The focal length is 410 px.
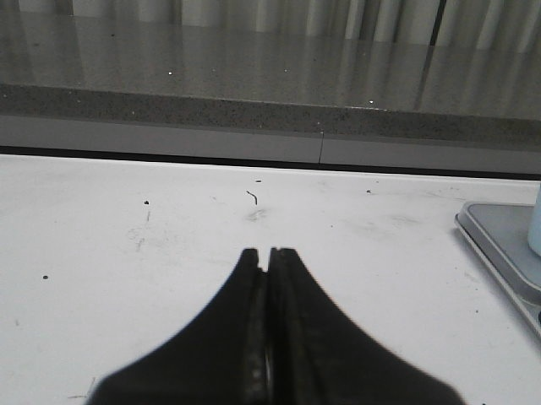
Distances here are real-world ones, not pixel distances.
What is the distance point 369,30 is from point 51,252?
98.6 cm

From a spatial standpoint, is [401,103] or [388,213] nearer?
[388,213]

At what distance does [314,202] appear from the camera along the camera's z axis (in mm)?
510

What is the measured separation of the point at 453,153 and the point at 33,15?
3.307 ft

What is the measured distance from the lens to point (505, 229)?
417 millimetres

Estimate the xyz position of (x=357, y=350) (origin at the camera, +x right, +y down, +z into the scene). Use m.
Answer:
(0.014, 0.028, 0.069)

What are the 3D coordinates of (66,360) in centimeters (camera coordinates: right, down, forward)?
(-14.1, 12.2, 28.8)

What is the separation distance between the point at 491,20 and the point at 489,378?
105.3cm

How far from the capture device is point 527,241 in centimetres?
39.8

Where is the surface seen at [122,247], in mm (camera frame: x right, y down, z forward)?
(-144, 62, 403)

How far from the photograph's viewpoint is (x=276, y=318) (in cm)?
9.8

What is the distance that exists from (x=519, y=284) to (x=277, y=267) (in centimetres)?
32.5

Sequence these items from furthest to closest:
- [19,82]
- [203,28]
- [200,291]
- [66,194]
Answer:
[203,28]
[19,82]
[66,194]
[200,291]

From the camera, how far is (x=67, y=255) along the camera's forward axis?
1.266 feet

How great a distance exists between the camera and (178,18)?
1.096m

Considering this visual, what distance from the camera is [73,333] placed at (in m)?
0.308

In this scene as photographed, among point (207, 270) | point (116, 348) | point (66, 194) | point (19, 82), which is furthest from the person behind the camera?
point (19, 82)

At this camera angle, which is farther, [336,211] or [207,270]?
[336,211]

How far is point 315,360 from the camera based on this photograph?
6.6 cm

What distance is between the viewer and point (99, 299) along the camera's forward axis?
13.40 inches

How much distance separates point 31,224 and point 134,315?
17.8 cm

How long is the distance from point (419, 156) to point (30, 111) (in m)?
0.531

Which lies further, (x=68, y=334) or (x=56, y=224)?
(x=56, y=224)
